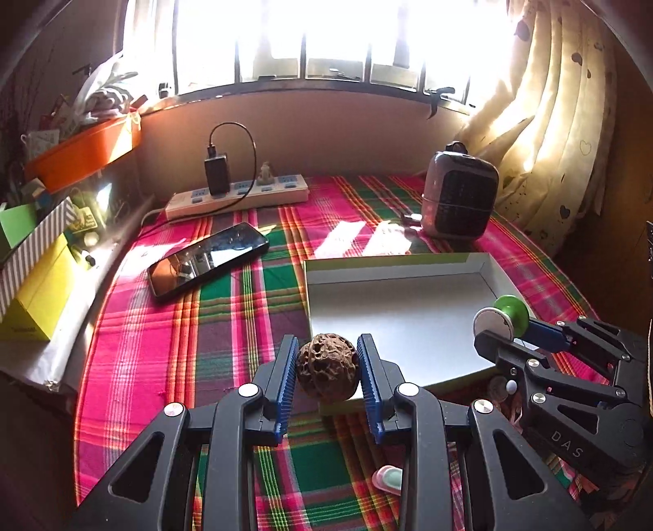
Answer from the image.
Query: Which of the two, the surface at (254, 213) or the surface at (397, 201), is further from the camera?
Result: The surface at (397, 201).
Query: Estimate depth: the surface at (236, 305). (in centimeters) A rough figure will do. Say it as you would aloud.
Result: Twenty-four centimetres.
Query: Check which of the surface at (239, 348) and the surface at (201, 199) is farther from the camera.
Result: The surface at (201, 199).
